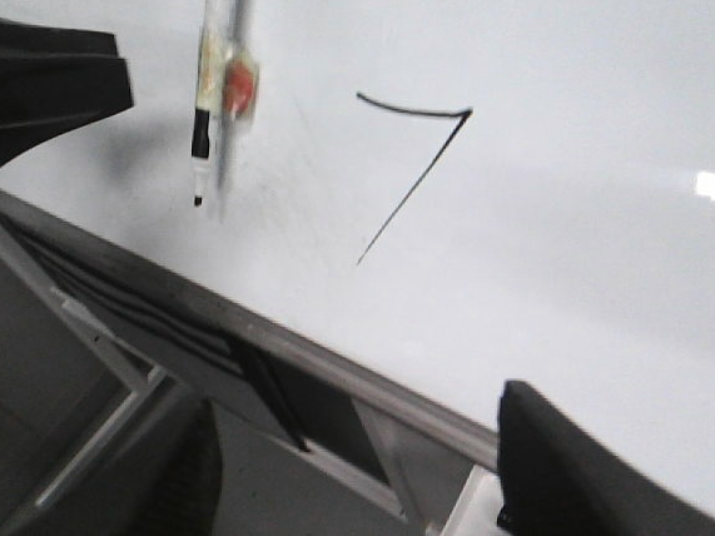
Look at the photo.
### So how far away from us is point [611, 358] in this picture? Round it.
About 27 centimeters

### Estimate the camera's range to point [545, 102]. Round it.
About 26 centimeters

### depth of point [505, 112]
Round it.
About 27 centimeters

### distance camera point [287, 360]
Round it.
About 37 centimeters

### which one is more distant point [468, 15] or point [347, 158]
Point [347, 158]

